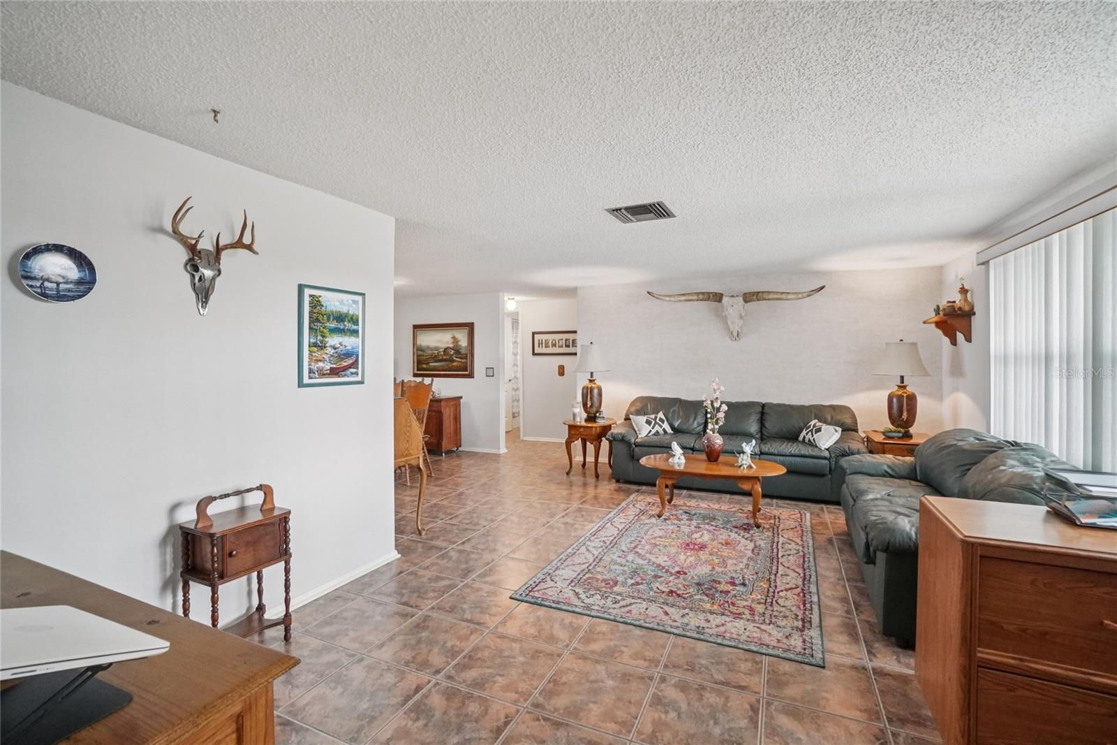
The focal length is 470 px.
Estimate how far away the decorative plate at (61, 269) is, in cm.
170.4
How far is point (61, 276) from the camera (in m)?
1.690
